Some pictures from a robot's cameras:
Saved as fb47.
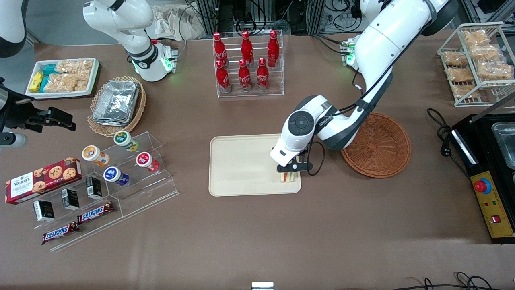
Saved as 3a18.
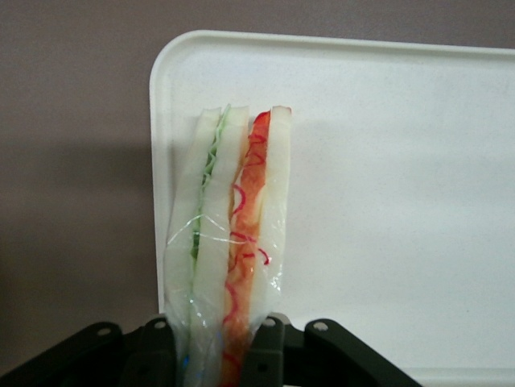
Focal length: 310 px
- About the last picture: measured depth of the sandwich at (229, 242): 13.6 cm
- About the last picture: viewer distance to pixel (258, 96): 20.6 cm
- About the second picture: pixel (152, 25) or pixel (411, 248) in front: pixel (152, 25)
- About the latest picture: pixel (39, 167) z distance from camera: 21.2 cm
